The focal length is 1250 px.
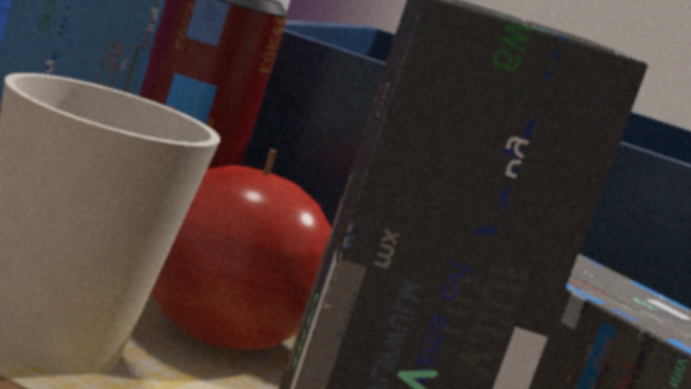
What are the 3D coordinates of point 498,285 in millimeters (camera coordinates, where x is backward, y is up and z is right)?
(-341, -24, 41)

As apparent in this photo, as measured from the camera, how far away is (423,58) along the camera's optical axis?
330 mm

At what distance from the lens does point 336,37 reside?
72.8 centimetres

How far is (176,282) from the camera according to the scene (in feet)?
1.55

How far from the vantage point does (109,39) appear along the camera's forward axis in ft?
1.98

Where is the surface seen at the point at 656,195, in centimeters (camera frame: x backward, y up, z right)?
(-54.8, 0.0, 13.2)

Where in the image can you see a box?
(441,274)

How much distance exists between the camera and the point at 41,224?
1.326 feet

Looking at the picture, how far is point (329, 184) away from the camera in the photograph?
0.58 metres

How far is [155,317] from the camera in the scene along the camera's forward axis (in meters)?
0.51

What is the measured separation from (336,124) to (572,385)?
0.639 ft

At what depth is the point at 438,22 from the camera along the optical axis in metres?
0.33

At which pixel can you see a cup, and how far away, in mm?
[81, 218], 402 mm
